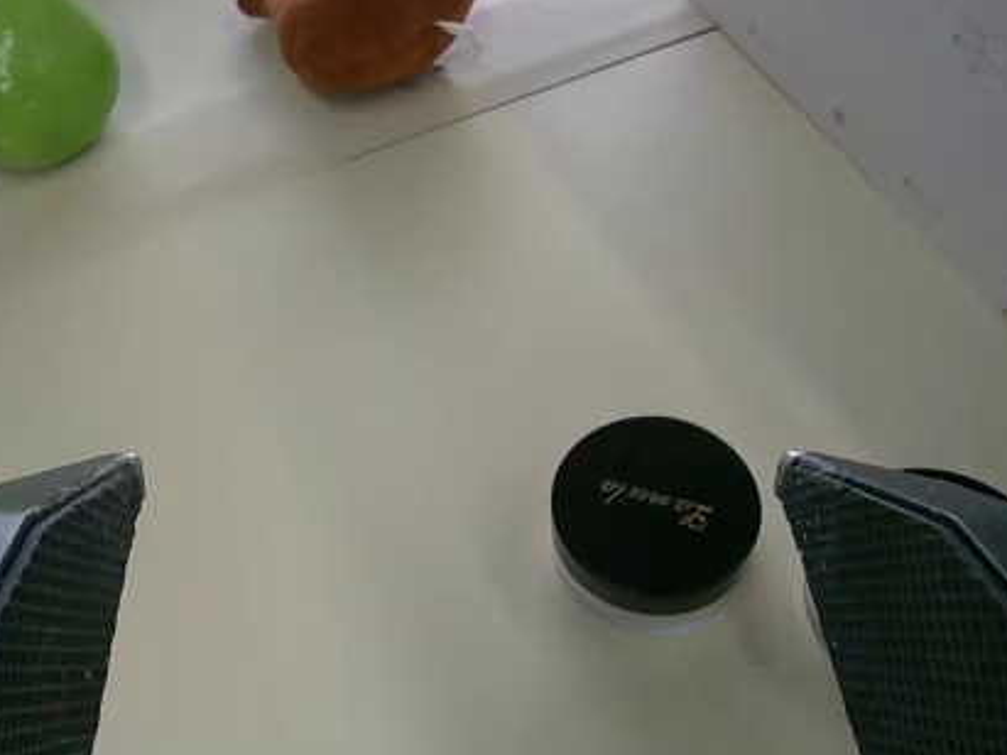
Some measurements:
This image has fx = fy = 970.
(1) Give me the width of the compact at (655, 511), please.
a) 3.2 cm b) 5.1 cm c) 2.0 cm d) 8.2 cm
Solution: b
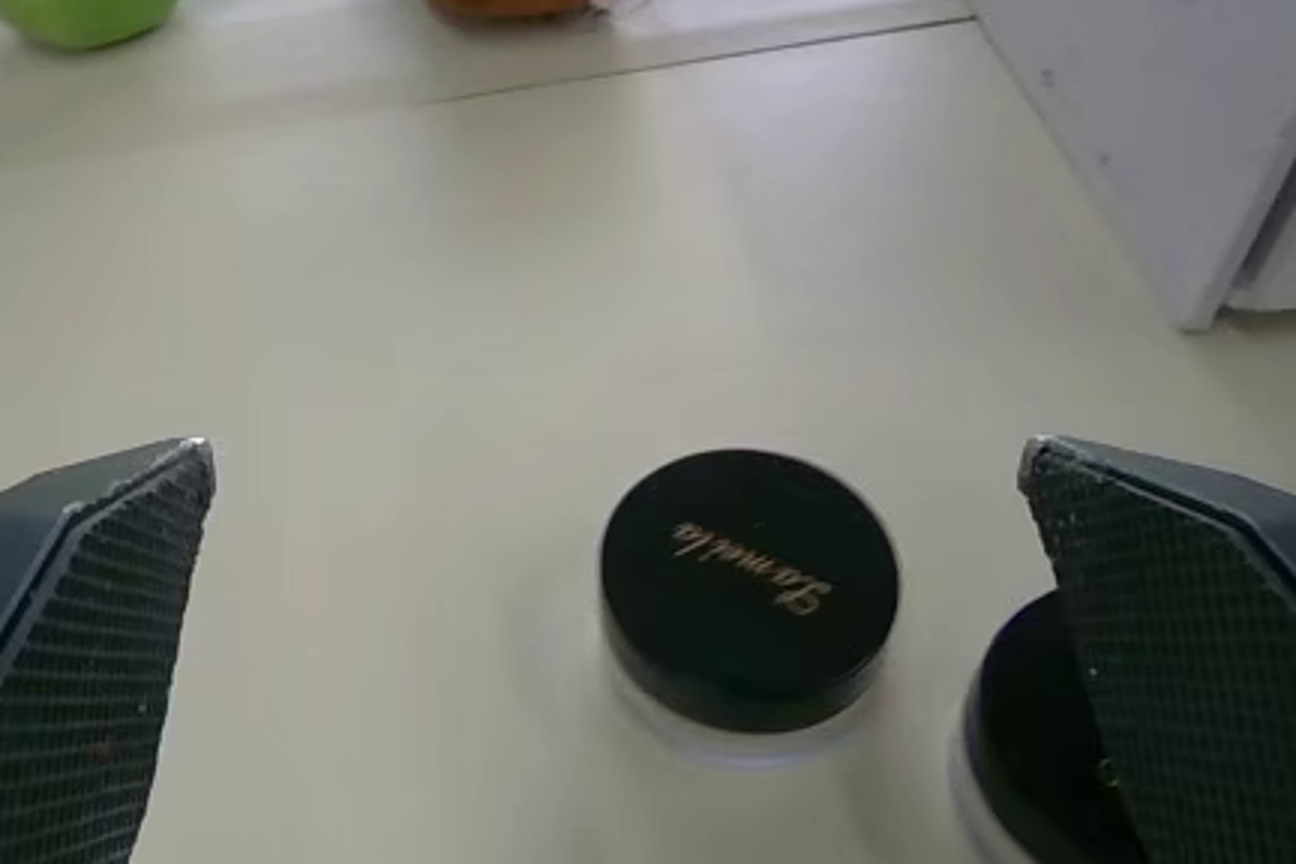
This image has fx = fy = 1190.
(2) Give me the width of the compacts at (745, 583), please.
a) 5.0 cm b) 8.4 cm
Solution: a
